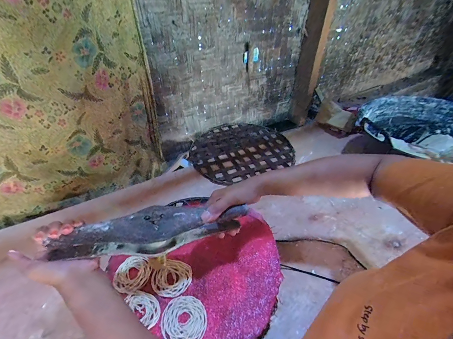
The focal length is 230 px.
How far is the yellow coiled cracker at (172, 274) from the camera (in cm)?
45.0
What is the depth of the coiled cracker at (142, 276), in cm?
46.3
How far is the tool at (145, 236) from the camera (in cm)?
38.0
